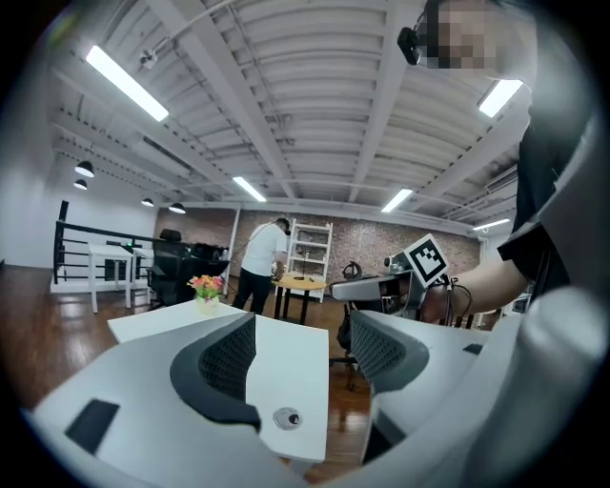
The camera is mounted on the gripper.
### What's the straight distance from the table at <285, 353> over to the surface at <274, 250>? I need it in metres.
1.17 m

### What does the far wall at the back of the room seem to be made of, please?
It seems to be made of brick.

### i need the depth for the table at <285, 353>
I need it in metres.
0.48 m

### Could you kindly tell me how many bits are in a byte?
Eight bits.

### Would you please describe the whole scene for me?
This is a wide, fisheye view of a bright, open indoor space with a white beamed ceiling, strip lights and a brick wall at the back. A person in a white top and dark trousers stands by a round wooden-topped table, while another person in dark clothing is close by on the right. Gripper jaws fill the foreground, with a white table, a small pot of colourful flowers and a black office chair beyond them.

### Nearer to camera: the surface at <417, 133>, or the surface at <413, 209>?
the surface at <417, 133>

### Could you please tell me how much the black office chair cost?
Sorry, the photo can't show that.

